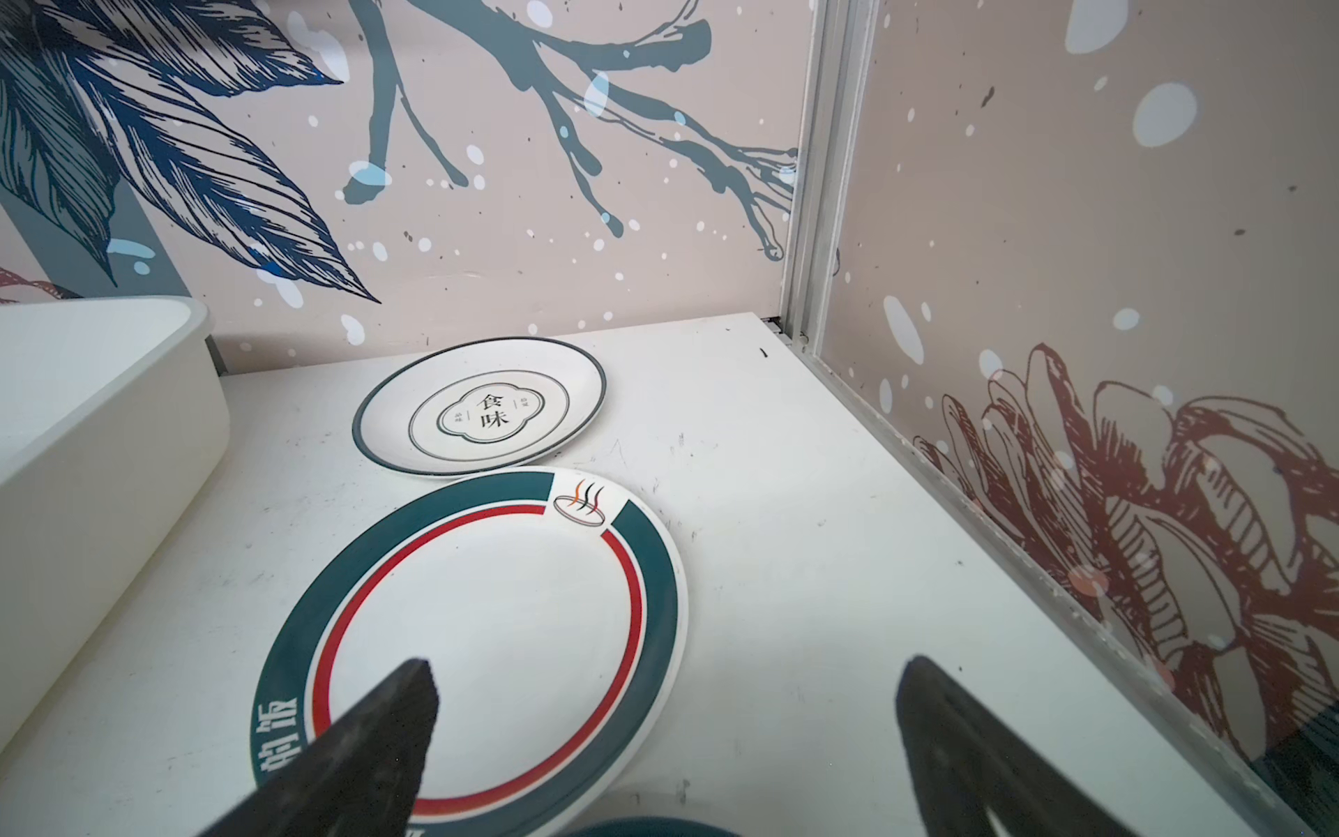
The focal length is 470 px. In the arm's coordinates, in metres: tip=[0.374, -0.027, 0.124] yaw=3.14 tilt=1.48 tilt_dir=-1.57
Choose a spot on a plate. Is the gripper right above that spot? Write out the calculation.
Plate: at (518, 579)
Going straight down, the gripper lands: below the image
Offset right in the image ≈ -0.081 m
Offset up in the image ≈ 0.115 m
Image right, in the arm's axes = (cos(yaw), sin(yaw)) = (cos(3.14), sin(3.14)) = (-1.000, 0.002)
Image up, in the arm's axes = (-sin(yaw), cos(yaw)) = (-0.002, -1.000)
Move = offset right × image right + offset up × image up = -0.081 × (-1.000, 0.002) + 0.115 × (-0.002, -1.000) = (0.081, -0.115) m
Goal = tip + move = (0.374, -0.027) + (0.081, -0.115) = (0.455, -0.142) m
Length of the move = √(0.081² + (-0.115)²) = 0.141 m
Lined up (within 0.02 m)? 0.141 ≥ 0.02, so no
